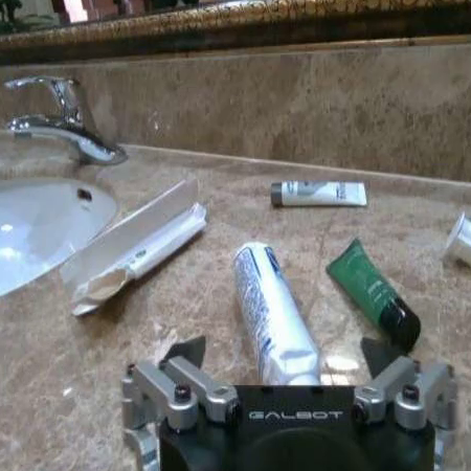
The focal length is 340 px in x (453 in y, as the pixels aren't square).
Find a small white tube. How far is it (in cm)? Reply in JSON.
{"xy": [286, 193], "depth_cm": 41.6}
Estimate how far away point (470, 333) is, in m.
0.242
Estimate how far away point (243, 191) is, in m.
0.476
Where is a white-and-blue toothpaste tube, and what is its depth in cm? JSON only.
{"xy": [286, 350], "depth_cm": 20.6}
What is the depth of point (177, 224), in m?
0.376
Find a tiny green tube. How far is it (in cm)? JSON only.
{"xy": [353, 269], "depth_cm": 28.8}
